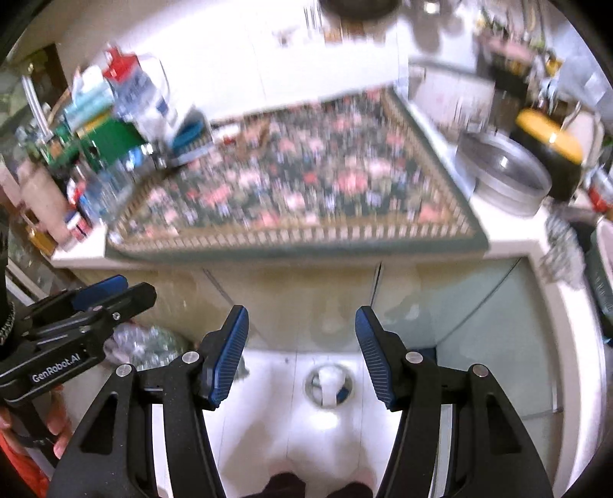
Query: Quick one: depth of the surface at column 322, row 114? Round it.
Result: It's roughly 65 cm from the lens.
Query: Quick one: depth of the surface at column 172, row 73? Round it.
Result: It's roughly 53 cm from the lens.
Query: Quick one: depth of the surface at column 400, row 90? Round it.
Result: It's roughly 51 cm from the lens.
Query: Quick one: depth of the surface at column 148, row 201? Round it.
Result: It's roughly 49 cm from the lens.
Query: Quick one: depth of the surface at column 181, row 179? Round it.
Result: It's roughly 53 cm from the lens.
